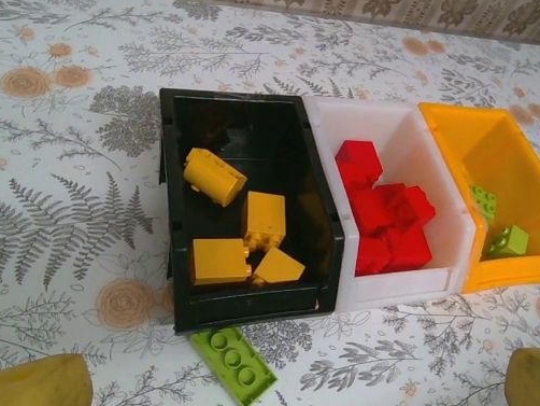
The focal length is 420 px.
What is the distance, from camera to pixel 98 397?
0.277 meters

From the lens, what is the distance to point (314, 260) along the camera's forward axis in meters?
0.330

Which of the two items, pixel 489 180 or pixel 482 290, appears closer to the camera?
pixel 482 290

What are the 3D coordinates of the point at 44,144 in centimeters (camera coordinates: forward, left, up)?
(37.2, 19.5, 5.0)

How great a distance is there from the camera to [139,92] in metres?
0.431

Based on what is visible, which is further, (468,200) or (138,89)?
(138,89)

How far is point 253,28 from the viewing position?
0.534 m

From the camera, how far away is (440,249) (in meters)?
0.362

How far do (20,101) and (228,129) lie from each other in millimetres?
192

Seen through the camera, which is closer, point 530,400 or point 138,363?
point 530,400

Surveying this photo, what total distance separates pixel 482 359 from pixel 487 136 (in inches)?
9.47

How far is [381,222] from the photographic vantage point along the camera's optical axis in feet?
1.216

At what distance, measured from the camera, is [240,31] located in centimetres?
52.5

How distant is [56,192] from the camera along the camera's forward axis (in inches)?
13.80

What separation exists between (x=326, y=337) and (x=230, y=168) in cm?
16.3

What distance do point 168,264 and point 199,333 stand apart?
5.5 cm

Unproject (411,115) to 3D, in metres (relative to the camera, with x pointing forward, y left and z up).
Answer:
(0.397, -0.135, 0.083)

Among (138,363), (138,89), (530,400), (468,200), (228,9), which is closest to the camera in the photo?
(530,400)

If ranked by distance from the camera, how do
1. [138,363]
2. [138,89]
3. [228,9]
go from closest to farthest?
[138,363], [138,89], [228,9]

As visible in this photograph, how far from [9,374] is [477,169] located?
492 millimetres

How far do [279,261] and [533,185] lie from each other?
27.5 cm

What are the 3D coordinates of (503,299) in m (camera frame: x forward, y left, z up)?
(0.400, -0.232, -0.096)

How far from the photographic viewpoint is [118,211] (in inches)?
13.94
